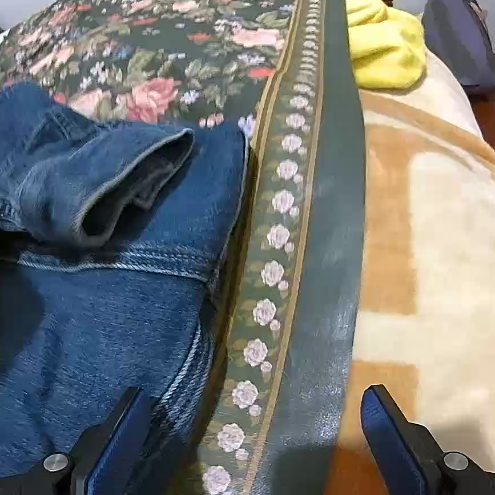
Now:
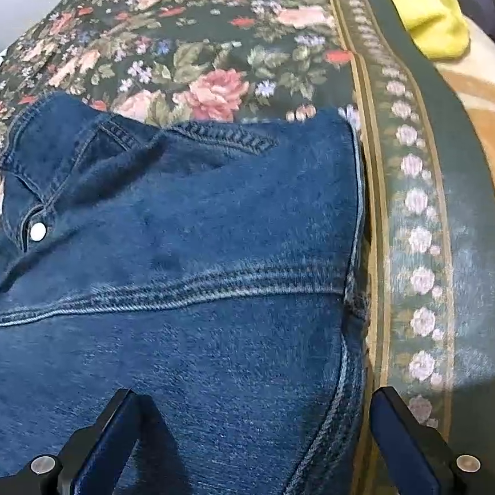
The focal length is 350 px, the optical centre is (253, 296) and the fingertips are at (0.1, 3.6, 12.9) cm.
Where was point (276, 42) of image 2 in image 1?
[217, 57]
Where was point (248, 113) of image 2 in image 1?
[170, 118]
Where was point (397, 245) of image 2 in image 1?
[256, 240]
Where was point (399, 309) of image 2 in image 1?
[246, 298]
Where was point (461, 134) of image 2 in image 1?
[350, 146]
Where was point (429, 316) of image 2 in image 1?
[270, 307]
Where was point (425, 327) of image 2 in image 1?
[265, 317]
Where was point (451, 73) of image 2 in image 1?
[375, 96]
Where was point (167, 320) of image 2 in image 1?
[62, 280]
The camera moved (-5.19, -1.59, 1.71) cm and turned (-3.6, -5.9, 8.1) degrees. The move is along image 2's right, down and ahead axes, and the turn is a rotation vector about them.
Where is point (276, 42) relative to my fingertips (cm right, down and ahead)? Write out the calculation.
In image 1: (217, 57)
Lens distortion: too large to triangulate
Depth by eye ≈ 21.9 cm
Right of the camera ≈ 1.7 cm
Down from the camera ≈ -19.7 cm
Offset = (right, down, depth) − fingertips = (1.7, -19.7, 21.9) − (0.1, 3.6, 12.9) = (1.6, -23.3, 9.0) cm
Between the fingers? no
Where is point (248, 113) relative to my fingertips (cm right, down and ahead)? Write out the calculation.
In image 1: (170, 118)
Lens distortion: too large to triangulate
Depth by eye ≈ 20.3 cm
Right of the camera ≈ -0.3 cm
Down from the camera ≈ -11.7 cm
Offset = (right, down, depth) − fingertips = (-0.3, -11.7, 20.3) − (0.1, 3.6, 12.9) = (-0.4, -15.3, 7.4) cm
Between the fingers? no
